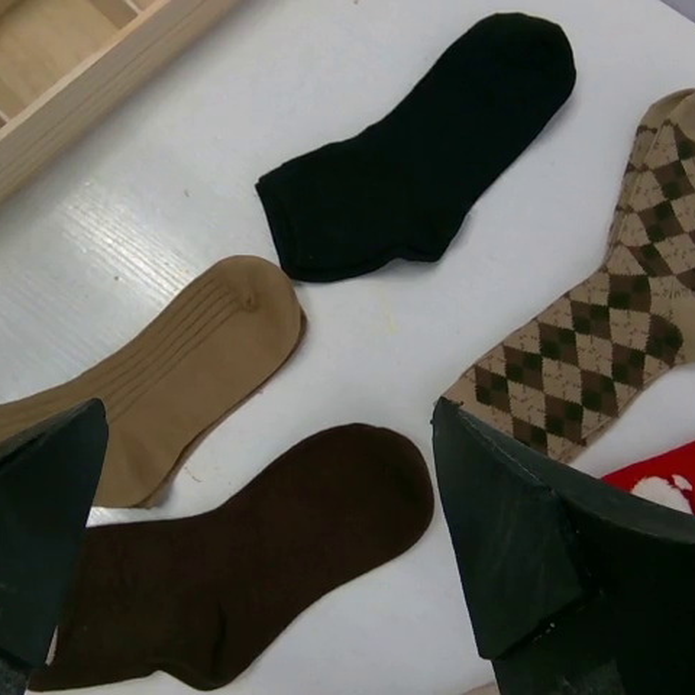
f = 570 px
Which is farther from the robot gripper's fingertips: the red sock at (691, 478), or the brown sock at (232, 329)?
red sock

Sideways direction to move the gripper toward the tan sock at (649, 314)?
right

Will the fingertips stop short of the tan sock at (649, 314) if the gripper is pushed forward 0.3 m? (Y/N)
N

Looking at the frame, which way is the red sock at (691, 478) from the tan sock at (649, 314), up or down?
down

